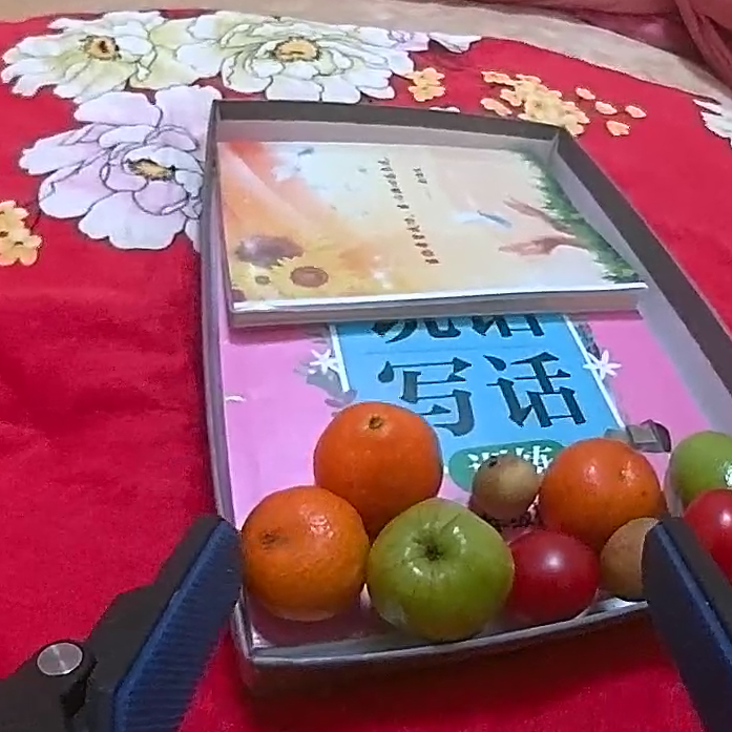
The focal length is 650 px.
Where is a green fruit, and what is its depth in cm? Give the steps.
Position in the image: (440, 571)
Endpoints: (376, 540), (503, 603)
Apparent span = sqrt((503 - 376)**2 + (603 - 540)**2) = 142 px
Real span ~ 3.7 cm
Distance from the camera = focal length * real span / apparent span = 650 * 3.7 / 142 = 16.9 cm
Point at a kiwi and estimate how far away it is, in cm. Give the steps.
Position in the image: (504, 486)
Endpoints: (475, 473), (533, 502)
Apparent span = sqrt((533 - 475)**2 + (502 - 473)**2) = 65 px
Real span ~ 2.1 cm
Distance from the camera = focal length * real span / apparent span = 650 * 2.1 / 65 = 21.0 cm
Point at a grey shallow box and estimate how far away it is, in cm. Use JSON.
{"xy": [691, 349], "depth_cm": 30.4}
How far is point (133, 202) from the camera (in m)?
0.286
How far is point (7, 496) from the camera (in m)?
0.183
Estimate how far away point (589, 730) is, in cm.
17.8
